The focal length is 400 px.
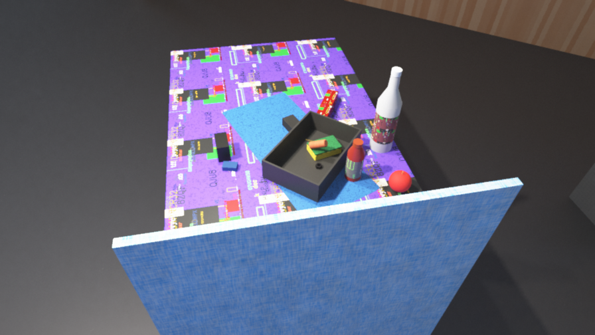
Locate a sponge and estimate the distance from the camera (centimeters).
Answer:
[325, 151], 130.3 centimeters

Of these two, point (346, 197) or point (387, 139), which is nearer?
point (346, 197)

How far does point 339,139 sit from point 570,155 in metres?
1.745

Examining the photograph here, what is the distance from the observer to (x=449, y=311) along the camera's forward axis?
164.1 centimetres

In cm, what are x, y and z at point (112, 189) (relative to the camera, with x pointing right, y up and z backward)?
(-97.4, -11.7, -208.3)

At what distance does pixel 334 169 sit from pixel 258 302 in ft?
1.528

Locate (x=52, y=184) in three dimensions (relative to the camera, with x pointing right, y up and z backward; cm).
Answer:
(-130.1, -9.0, -210.2)

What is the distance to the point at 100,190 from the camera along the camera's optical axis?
207.8 cm

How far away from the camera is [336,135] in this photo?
1392mm

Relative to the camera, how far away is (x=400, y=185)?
3.884ft

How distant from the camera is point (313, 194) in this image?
1175 millimetres

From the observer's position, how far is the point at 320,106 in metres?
1.470

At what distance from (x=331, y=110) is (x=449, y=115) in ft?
4.662

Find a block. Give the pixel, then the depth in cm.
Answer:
[230,166], 126.9 cm

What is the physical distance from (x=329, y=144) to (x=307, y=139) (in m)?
0.100

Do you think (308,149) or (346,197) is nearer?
(346,197)

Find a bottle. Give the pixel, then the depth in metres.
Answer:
[386, 115], 1.239 metres

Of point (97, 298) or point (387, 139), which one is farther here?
point (97, 298)

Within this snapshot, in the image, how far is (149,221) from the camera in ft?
6.364

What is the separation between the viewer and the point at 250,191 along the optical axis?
1.218 meters
